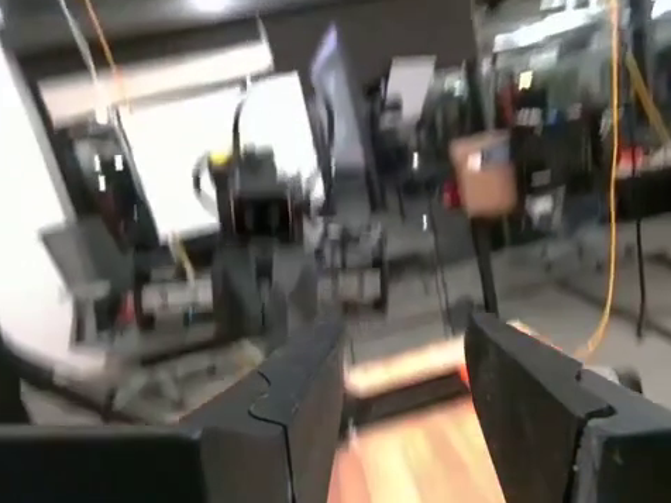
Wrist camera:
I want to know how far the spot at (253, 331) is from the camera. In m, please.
0.27 m.
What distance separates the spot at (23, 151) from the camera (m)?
3.14 m.
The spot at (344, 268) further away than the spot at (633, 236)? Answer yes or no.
No.
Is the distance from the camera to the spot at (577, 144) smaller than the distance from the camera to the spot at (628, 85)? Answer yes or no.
Yes.
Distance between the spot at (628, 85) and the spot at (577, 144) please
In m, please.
1.90 m.
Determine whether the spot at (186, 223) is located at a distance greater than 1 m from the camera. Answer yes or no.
Yes.
